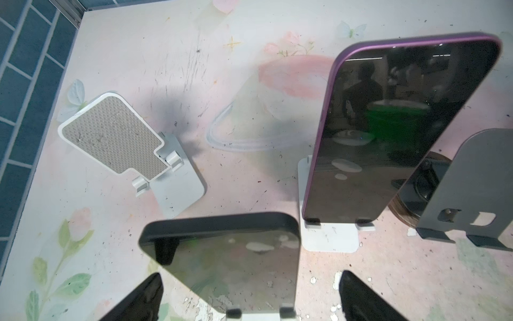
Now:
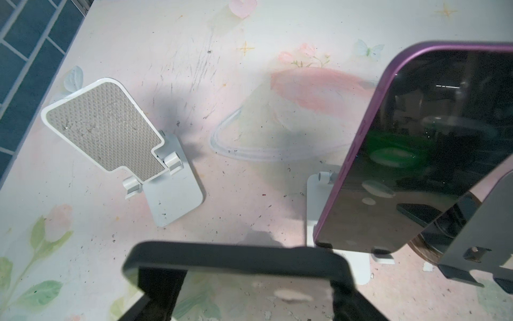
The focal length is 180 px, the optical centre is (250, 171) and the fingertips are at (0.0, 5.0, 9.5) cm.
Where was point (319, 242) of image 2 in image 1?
[307, 218]
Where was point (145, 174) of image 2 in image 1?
[151, 173]
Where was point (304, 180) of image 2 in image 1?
[295, 165]
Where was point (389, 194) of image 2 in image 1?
[357, 169]
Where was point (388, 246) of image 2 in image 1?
[370, 216]
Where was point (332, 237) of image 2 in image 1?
[318, 212]
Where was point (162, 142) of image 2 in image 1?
[162, 143]
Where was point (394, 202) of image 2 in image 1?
[363, 176]
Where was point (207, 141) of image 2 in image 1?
[204, 138]
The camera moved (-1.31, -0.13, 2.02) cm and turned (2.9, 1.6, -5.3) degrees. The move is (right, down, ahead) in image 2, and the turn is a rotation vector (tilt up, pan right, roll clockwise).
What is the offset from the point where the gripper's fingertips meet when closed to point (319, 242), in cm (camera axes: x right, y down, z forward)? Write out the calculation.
Same point in image 1: (307, 218)
Lens distortion: small
With the camera's turn undone = (307, 218) rotated by (-2.9, -1.6, 5.3) degrees = (297, 232)
Disparity in x = 297 − 319 = -22 px
Pixels from centre = 297 − 250 = 47 px
Depth = (focal length × move right − pixels from centre × move ahead) ÷ disparity = (180 × (-1.31) − 47 × 2.02) ÷ (-22) = (-235.8 − 94.94) ÷ (-22) = -330.74 ÷ (-22) = 15.0 cm
Right of the camera ≈ 5.7 cm
Down from the camera ≈ 5.5 cm
Offset = (right, down, depth) − fingertips = (5.7, 5.5, 15.0) − (0.0, 5.0, 9.5) = (5.7, 0.5, 5.5) cm
Would the fingertips close on that exact spot? no
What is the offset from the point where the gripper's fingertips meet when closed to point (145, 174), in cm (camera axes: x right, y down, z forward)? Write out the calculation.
Same point in image 1: (151, 173)
Lens distortion: small
With the camera's turn undone = (151, 173) rotated by (-2.9, -1.6, 5.3) degrees = (144, 173)
Disparity in x = 144 − 145 = -1 px, too small to triangulate
Depth ≈ 19.9 cm
Right of the camera = (x − centre x) × depth ÷ focal length = (145 − 250) × 19.9 ÷ 180 = -11.6 cm
Down from the camera = (y − centre y) × depth ÷ focal length = (174 − 171) × 19.9 ÷ 180 = 0.3 cm
Offset = (right, down, depth) − fingertips = (-11.6, 0.3, 19.9) − (0.0, 5.0, 9.5) = (-11.6, -4.7, 10.4) cm
Would the fingertips close on that exact spot? no
